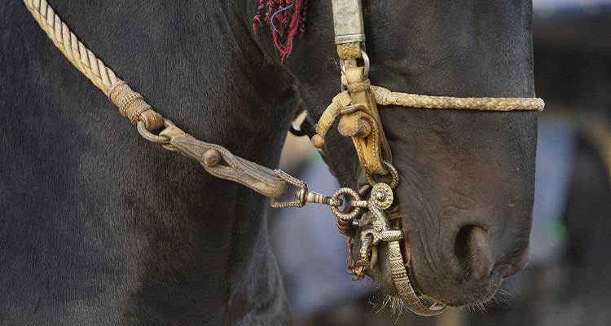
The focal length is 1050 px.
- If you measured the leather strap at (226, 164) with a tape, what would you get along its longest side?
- Estimated 14.0 cm.
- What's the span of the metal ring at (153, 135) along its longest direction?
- Somewhere around 3.8 cm.
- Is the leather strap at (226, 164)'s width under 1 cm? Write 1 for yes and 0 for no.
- 0
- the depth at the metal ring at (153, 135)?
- About 105.0 cm.
